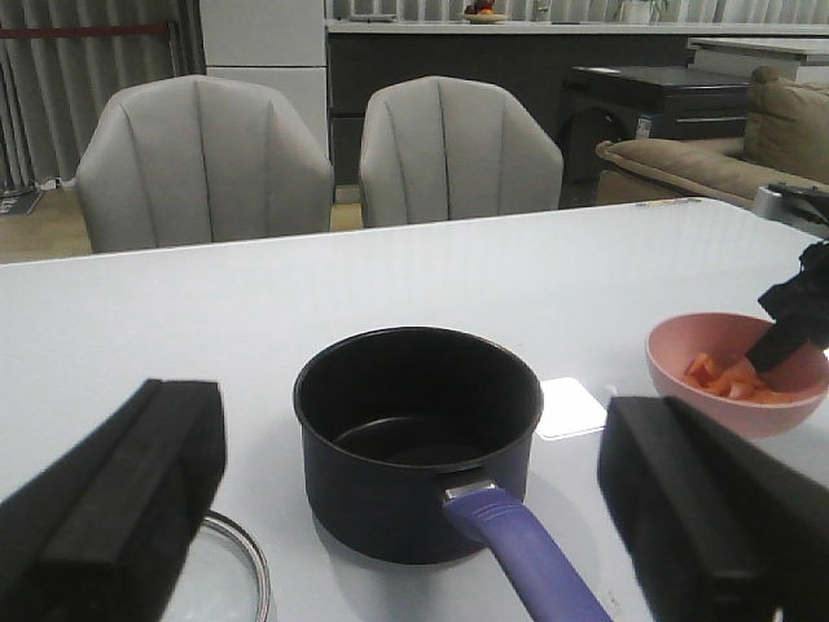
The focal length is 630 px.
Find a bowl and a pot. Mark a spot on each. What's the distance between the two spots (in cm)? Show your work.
Bowl: pixel (723, 336), depth ≈ 55.4 cm
Pot: pixel (419, 415), depth ≈ 53.2 cm
Difference across the image ≈ 27.1 cm
Depth difference = 55.4 − 53.2 = 2.2 cm
Distance = √(difference across the image² + depth difference²) = √(27.1² + 2.2²) = 27.2 cm
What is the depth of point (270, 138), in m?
1.317
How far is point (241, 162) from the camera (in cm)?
132.6
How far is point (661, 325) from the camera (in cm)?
54.0
